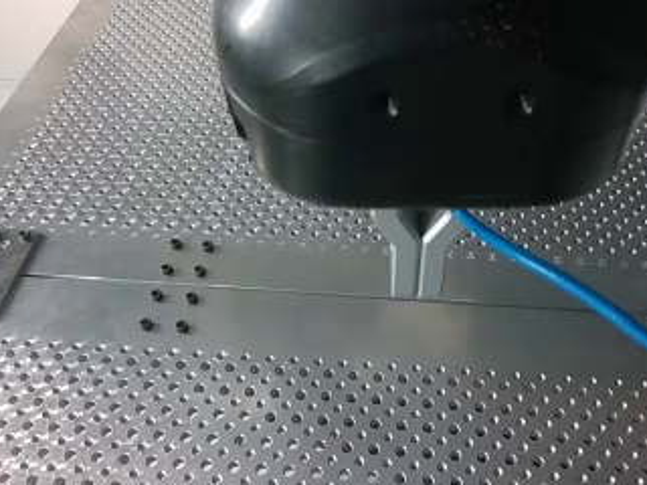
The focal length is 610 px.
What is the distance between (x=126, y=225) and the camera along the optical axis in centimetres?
61.0

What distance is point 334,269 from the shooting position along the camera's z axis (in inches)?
22.10

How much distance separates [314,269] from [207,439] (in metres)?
0.177

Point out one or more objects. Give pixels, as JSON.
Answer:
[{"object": "blue cable", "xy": [589, 294]}]

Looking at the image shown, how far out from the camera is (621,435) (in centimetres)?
44.3

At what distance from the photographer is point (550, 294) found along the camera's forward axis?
0.533 m

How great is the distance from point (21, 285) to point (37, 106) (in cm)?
27.1

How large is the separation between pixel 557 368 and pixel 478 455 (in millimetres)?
101

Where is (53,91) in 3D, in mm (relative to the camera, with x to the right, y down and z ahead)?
(-317, -177, 760)

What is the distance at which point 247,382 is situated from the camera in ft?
1.604

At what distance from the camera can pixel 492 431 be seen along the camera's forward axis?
451 mm

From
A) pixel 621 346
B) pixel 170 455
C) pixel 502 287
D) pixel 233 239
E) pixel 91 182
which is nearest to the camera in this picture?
pixel 170 455

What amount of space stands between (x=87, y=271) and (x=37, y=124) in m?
0.241

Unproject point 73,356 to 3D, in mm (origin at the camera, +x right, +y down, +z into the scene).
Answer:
(-202, 93, 513)

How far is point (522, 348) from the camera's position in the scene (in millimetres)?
497

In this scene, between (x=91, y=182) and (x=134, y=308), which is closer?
(x=134, y=308)

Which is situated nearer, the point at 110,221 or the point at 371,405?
the point at 371,405

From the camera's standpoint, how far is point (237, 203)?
62.4 cm
